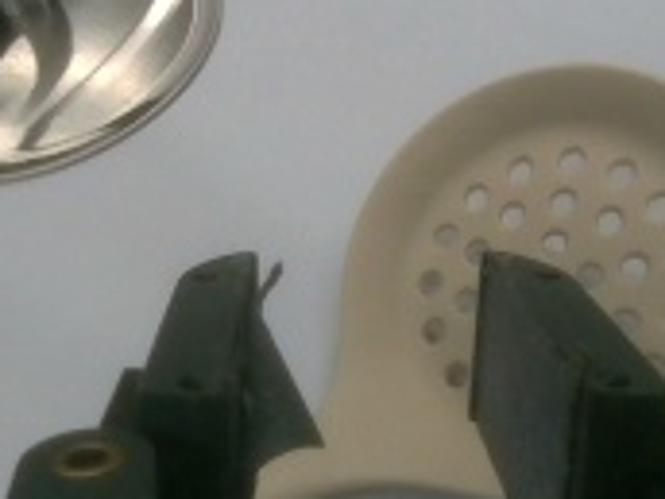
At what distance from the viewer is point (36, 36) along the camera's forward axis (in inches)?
12.29

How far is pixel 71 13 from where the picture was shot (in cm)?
32.0

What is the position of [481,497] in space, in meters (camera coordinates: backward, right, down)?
(-0.190, 0.033, 0.056)

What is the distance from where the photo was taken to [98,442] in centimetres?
6.9

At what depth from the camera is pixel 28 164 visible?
0.927 feet

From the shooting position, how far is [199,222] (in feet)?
0.857

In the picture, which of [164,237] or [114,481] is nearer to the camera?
[114,481]

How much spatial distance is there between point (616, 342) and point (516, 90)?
14.4 centimetres

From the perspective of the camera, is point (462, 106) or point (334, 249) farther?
point (334, 249)

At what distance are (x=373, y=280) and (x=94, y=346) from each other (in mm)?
84

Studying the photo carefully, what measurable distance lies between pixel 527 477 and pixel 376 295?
133 mm

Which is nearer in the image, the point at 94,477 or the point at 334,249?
the point at 94,477

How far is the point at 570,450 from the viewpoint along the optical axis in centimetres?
7.4

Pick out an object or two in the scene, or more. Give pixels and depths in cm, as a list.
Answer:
- skimmer [570, 214]: 20.1 cm

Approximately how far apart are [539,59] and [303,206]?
94 millimetres

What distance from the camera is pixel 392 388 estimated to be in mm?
208

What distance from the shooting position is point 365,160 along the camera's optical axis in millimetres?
267

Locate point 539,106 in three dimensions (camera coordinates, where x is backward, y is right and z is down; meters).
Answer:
(-0.212, 0.051, -0.035)
